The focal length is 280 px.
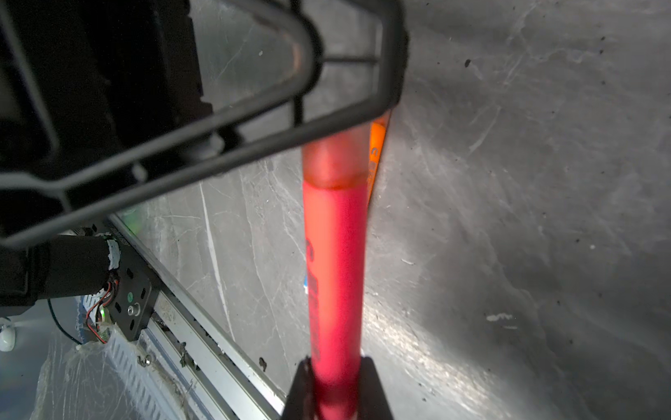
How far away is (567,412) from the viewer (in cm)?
12.9

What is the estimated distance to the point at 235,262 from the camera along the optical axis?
243 millimetres

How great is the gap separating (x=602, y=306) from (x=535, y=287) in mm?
26

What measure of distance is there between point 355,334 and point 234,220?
197 mm

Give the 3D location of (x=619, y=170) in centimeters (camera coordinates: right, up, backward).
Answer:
(13.2, 1.7, -13.0)

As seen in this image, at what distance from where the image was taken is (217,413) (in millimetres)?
231

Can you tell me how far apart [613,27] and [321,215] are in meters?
0.177

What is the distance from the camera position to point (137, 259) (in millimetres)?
305

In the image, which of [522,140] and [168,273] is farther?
[168,273]

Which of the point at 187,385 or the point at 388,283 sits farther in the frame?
the point at 187,385

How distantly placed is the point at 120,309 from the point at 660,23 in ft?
1.534

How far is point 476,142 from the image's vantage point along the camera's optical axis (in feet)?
0.527

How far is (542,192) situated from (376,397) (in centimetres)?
13.0

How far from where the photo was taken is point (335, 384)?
7.9 centimetres

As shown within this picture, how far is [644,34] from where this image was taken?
131 mm

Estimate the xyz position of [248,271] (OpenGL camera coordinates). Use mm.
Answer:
(-73, -49, -234)

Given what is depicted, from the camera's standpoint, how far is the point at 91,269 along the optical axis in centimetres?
29.6

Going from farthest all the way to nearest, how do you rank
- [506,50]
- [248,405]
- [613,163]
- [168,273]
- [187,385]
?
[168,273] > [187,385] > [248,405] > [506,50] > [613,163]

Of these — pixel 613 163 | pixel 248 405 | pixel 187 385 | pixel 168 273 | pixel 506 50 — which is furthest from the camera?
pixel 168 273

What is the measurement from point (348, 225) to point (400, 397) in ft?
0.473

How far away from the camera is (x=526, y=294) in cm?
14.1

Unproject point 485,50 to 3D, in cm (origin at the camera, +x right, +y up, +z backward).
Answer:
(8.8, 8.7, -16.4)

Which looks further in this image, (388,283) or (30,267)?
(30,267)
